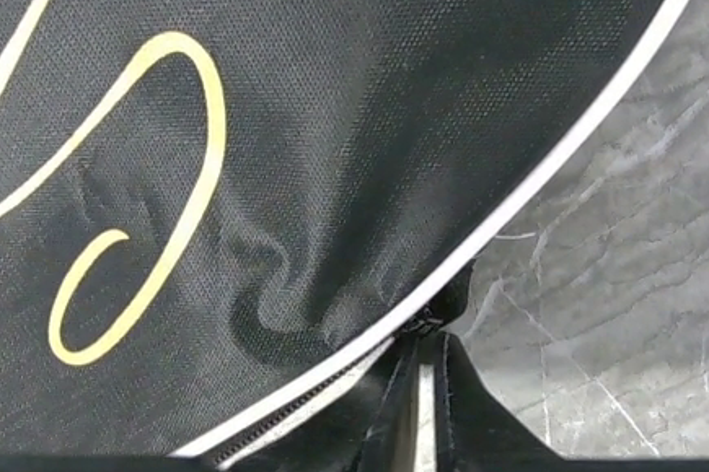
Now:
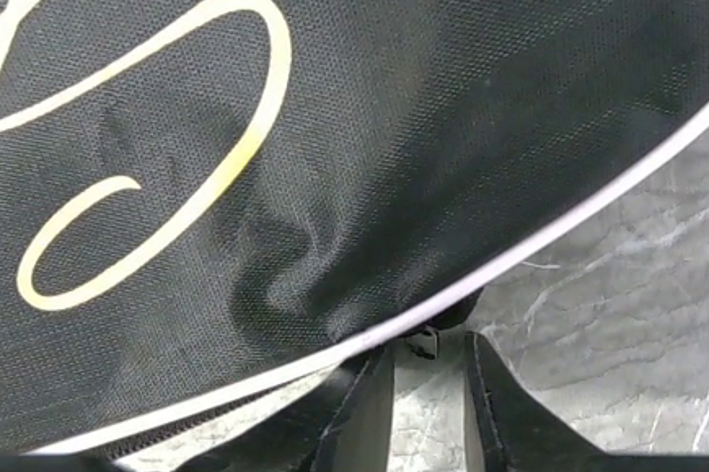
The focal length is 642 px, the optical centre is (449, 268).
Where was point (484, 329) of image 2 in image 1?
[492, 286]
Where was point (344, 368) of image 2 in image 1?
moved
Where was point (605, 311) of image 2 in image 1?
[613, 240]
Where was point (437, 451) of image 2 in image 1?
hidden
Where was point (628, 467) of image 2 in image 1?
on the gripper
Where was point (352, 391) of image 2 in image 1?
on the gripper
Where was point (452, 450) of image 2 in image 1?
hidden
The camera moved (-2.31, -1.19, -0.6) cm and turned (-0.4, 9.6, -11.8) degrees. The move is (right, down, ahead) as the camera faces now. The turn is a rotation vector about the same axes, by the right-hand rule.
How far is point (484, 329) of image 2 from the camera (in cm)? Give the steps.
Match in image 1: (492, 286)
Lens distortion: small
With the camera's turn undone = (492, 286) rotated by (0.4, -9.6, 11.8) degrees = (381, 279)
Shift in x = 381 − 484 = -103 px
Pixels from centre = 381 − 449 = -68 px
Depth = (focal length × move right − pixels from centre × move ahead) ÷ shift = (642 × (-2.31) − (-68) × (-0.6)) ÷ (-103) = (-1483.02 − 40.8) ÷ (-103) = -1523.82 ÷ (-103) = 14.8 cm
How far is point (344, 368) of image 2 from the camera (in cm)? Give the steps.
Match in image 1: it moved, so can't triangulate
Estimated depth ≈ 11.9 cm
